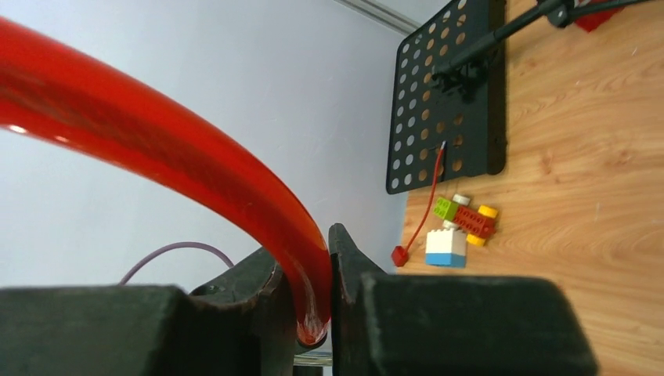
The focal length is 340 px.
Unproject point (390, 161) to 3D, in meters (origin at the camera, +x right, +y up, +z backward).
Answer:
(0.138, 0.054, -0.755)

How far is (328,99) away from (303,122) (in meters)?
0.09

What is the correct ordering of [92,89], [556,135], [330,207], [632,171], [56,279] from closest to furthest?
[92,89], [632,171], [556,135], [56,279], [330,207]

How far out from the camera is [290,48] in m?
0.76

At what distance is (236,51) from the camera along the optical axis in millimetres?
709

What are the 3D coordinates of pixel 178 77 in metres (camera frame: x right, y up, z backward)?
(-0.295, 0.215, -0.659)

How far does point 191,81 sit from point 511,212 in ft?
2.04

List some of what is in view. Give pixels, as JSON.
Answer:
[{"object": "cable", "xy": [156, 133]}, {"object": "red-tipped wire", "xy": [400, 254]}]

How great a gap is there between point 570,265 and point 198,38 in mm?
740

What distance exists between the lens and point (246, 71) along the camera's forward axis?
712 millimetres

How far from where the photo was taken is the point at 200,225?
646 mm

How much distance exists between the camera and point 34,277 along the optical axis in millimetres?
541

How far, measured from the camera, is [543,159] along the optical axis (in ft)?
1.56

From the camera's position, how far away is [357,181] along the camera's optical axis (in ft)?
2.57

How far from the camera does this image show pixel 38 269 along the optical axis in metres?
0.54

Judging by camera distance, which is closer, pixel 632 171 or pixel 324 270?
pixel 324 270

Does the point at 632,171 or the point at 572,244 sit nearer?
the point at 632,171

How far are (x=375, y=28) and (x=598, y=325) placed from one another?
0.76 meters
